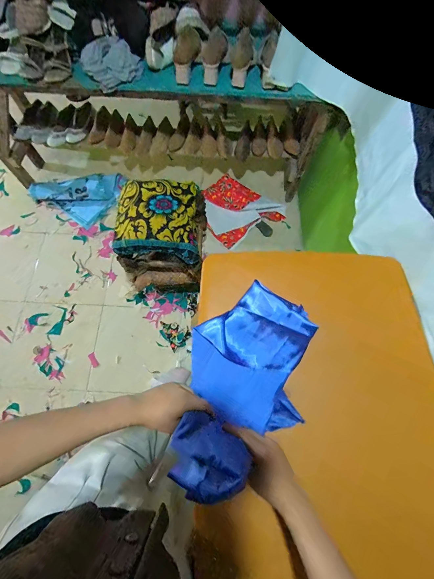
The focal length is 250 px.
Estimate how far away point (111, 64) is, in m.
0.847
